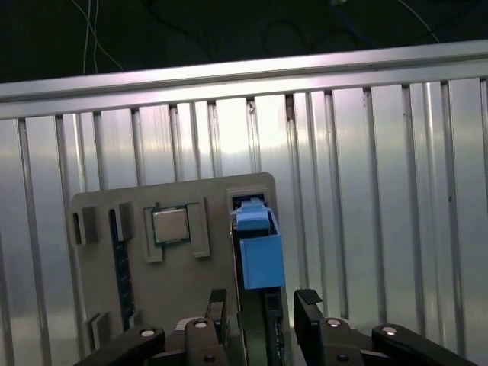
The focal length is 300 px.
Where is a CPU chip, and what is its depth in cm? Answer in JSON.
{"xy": [171, 226], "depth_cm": 29.6}
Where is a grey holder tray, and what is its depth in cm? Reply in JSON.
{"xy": [175, 290], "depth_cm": 30.6}
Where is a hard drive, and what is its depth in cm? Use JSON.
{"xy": [258, 255], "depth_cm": 15.3}
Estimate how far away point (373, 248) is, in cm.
31.4
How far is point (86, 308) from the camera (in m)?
0.309
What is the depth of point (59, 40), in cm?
113.6
